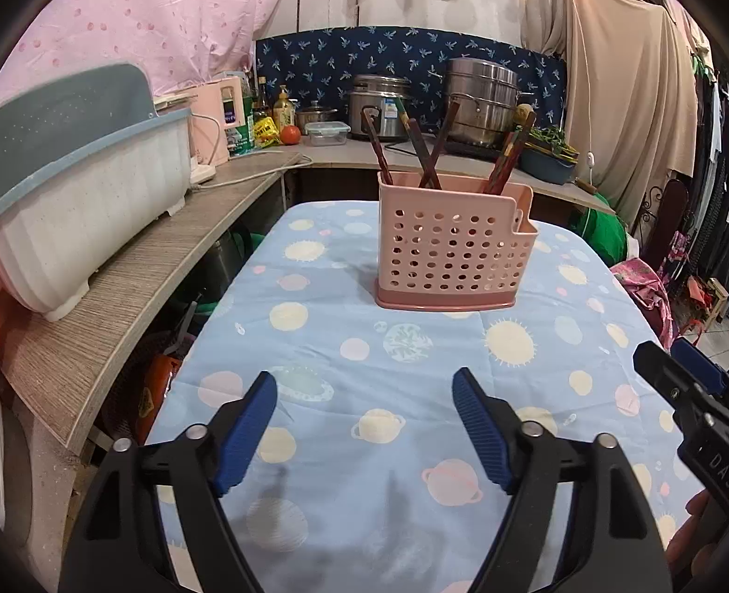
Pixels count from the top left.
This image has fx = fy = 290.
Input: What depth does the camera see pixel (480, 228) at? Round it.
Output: 27cm.
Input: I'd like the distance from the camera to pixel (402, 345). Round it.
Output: 29cm.
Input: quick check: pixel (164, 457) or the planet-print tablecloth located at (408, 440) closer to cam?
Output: Pixel (164, 457).
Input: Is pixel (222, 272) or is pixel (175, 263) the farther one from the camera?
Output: Pixel (222, 272).
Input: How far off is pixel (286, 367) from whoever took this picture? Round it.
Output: 27cm.
